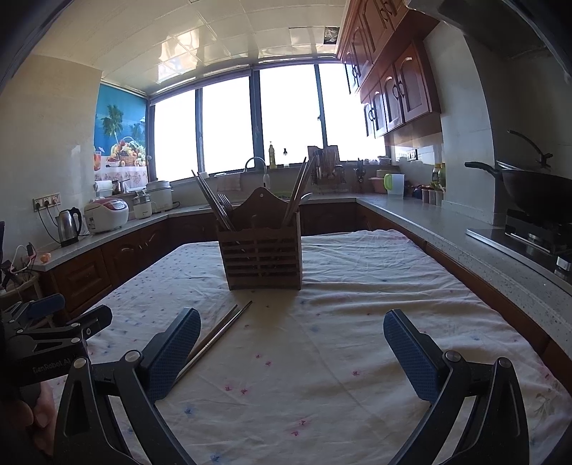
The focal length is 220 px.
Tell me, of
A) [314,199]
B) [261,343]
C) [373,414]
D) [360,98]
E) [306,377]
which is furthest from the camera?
[360,98]

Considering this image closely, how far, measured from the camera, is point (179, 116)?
1.96 meters

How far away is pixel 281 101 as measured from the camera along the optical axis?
74.51 inches

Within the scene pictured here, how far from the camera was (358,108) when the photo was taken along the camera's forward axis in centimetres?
179.2

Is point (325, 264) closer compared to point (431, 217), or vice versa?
point (325, 264)

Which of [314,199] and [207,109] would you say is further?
[207,109]

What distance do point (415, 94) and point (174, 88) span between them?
97.64 inches

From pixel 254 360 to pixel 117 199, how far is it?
4.832 ft

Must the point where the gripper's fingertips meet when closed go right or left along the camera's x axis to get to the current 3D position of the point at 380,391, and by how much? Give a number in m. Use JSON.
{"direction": "right", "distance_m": 0.086}

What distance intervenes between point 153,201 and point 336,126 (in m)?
1.89

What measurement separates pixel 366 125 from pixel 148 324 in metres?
2.08

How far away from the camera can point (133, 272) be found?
44.36 inches

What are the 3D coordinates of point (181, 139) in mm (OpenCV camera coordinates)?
(-1216, -1185, 2043)

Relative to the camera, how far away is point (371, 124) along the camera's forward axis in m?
1.59

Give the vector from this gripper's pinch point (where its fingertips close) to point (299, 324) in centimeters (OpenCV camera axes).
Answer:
(1.1, 7.3, 16.5)

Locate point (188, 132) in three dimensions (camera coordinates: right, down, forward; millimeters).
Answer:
(-1128, -1247, 2019)

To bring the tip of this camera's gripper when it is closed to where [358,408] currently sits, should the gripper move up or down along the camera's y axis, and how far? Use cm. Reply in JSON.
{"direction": "down", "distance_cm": 11.1}

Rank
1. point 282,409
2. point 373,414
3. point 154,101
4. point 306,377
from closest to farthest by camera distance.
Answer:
point 373,414 < point 282,409 < point 306,377 < point 154,101

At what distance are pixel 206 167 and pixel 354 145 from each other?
1.54m

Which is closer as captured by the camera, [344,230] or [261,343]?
[261,343]

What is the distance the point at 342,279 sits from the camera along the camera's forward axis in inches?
16.33

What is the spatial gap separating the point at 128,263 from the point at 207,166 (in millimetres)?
1428

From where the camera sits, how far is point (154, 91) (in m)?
1.77

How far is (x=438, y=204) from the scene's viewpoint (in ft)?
3.02

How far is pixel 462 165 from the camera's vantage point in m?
0.64

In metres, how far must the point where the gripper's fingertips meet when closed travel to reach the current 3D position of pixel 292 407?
0.12

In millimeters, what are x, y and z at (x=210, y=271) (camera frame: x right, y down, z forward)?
(-190, 62, 499)
